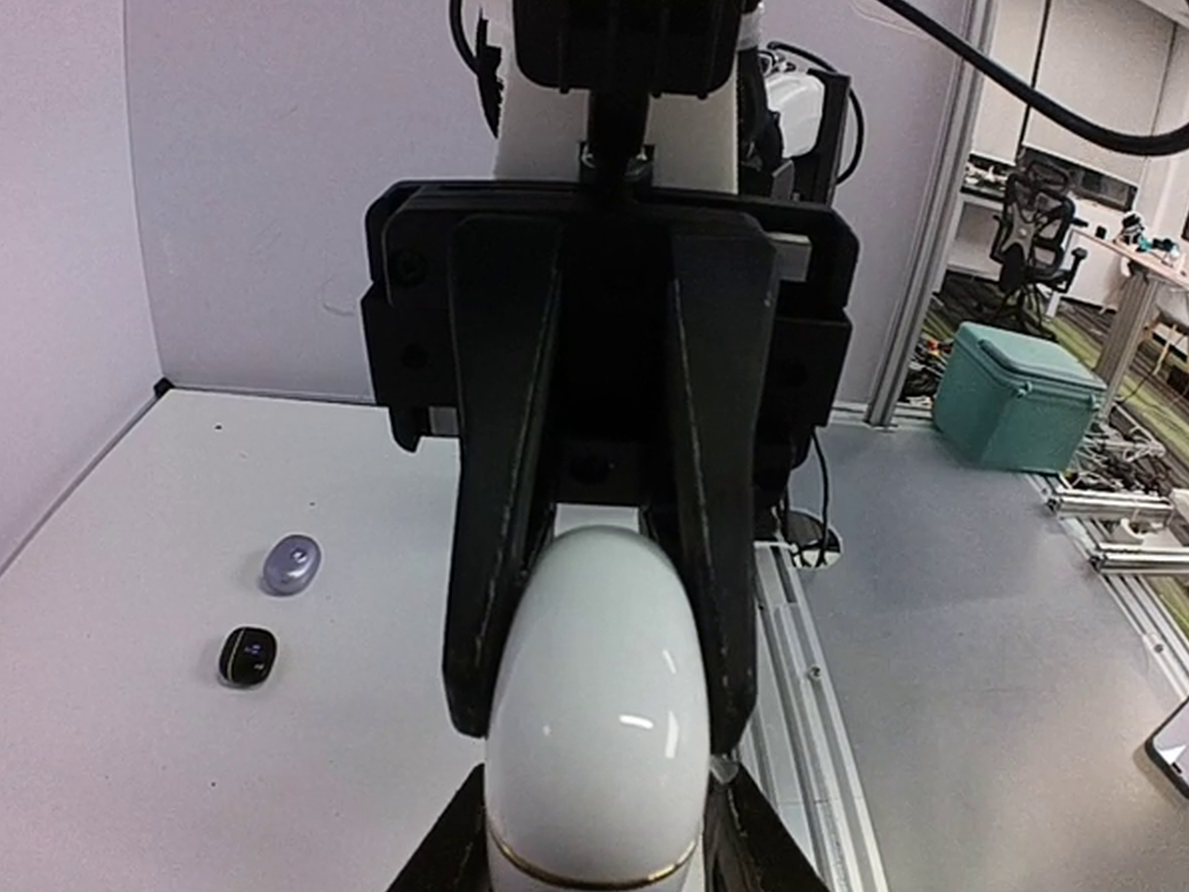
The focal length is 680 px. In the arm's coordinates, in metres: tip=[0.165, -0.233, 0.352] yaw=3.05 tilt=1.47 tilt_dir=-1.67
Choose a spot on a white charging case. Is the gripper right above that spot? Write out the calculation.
White charging case: at (597, 815)
Where the gripper would land: (612, 793)
Error right in the picture: about -0.005 m
Error up in the picture: about -0.025 m
Picture right, in the arm's axes = (cos(yaw), sin(yaw)) = (cos(3.05), sin(3.05)) = (-0.996, 0.091)
Picture up, in the arm's axes = (-sin(yaw), cos(yaw)) = (-0.091, -0.996)
Move = error right * picture right + error up * picture up = -0.005 * (-0.996, 0.091) + (-0.025) * (-0.091, -0.996) = (0.007, 0.024) m
Goal = tip + move = (0.165, -0.233) + (0.007, 0.024) = (0.172, -0.209) m
Length of the move = sqrt(0.007^2 + 0.024^2) = 0.025 m
Lined up (within 0.02 m)? 0.025 >= 0.02, so no
